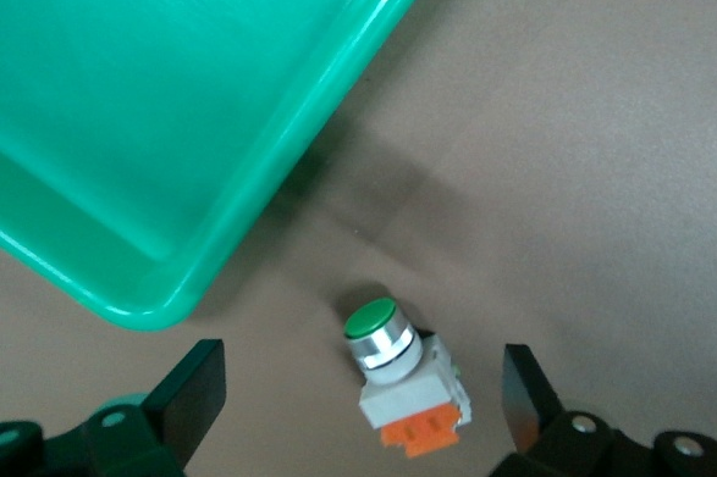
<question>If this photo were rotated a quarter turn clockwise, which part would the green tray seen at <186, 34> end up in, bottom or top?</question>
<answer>top</answer>
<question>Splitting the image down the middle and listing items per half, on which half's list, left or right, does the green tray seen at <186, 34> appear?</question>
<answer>left</answer>
